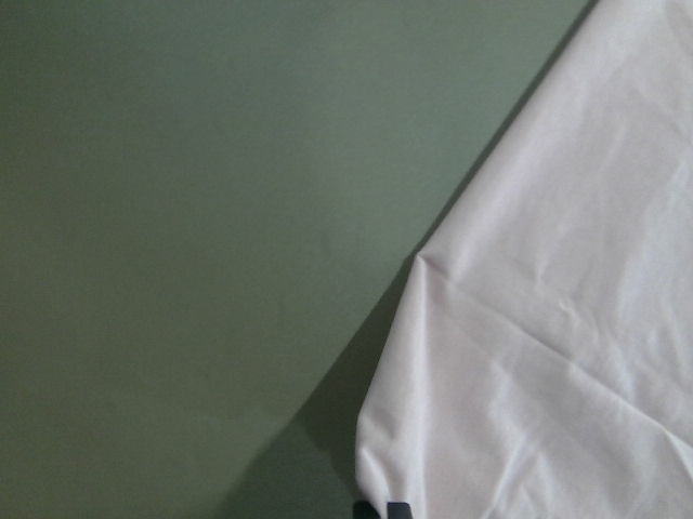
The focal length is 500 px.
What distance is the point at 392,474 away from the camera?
0.171 meters

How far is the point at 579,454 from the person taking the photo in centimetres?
20.1

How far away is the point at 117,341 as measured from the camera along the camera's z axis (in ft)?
0.618

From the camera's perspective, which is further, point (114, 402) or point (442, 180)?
point (442, 180)

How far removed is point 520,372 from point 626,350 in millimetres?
47

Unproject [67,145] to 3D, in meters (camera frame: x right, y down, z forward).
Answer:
(-0.107, -0.045, 0.193)

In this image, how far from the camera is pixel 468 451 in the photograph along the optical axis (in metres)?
0.196

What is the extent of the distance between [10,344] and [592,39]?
0.876ft

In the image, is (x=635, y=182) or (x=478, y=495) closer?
(x=478, y=495)

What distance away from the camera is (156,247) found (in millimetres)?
193

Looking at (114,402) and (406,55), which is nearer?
(114,402)

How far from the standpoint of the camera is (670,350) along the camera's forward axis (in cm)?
21.2

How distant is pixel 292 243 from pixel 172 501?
106 mm

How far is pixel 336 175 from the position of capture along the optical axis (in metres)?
0.203

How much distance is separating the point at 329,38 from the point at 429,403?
0.154 metres

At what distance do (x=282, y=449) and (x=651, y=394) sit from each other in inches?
6.01

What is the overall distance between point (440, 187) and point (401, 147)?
0.91 inches

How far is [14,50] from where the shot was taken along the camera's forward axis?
0.636 ft

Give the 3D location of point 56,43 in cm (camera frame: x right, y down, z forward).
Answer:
(-11.3, -8.6, 19.6)

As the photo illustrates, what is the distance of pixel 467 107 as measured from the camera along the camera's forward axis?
8.34 inches

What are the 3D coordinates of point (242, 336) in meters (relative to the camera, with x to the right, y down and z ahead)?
(-0.040, 0.029, 0.194)
